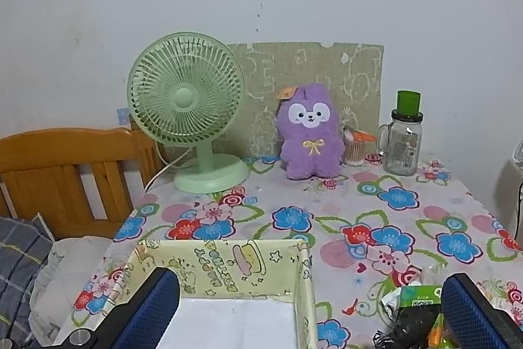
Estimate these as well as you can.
Question: Suppose the wooden headboard seen at (37, 165) gets nudged to the right in the picture; would it end up more centred?
Answer: yes

Question: Pushing the wooden headboard seen at (37, 165) from its left side in the image, would it travel toward the middle or the edge of the photo?
Answer: the middle

Question: If objects are stored in an array ordered by image column, with index 0 at the left, which gets index 0: the purple plush toy seen at (306, 119) or the green desk fan seen at (186, 84)?
Answer: the green desk fan

